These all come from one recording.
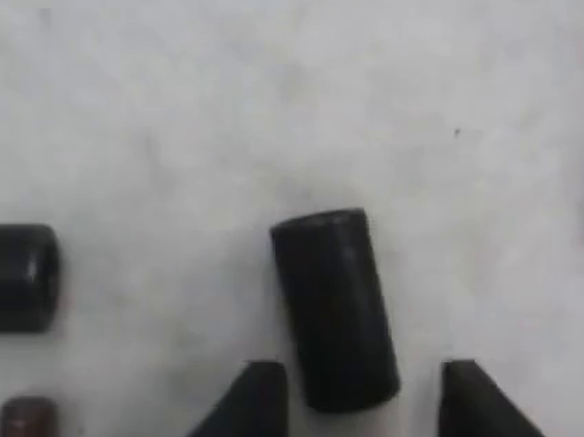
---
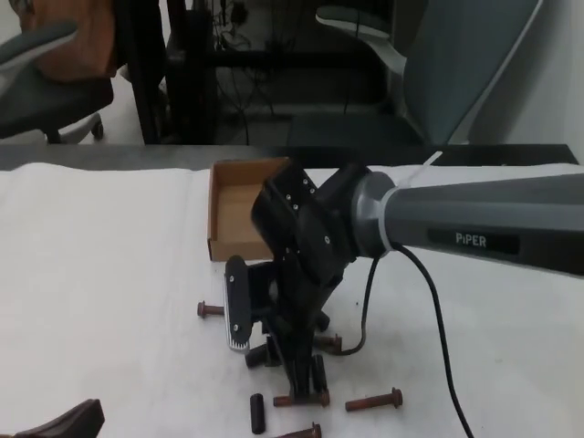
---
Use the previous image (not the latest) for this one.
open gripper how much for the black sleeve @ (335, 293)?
0.7 inches
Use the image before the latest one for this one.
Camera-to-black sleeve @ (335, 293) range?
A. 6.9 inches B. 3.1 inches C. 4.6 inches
C
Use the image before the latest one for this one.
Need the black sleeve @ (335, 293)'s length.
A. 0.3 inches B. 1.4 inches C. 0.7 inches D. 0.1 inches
B
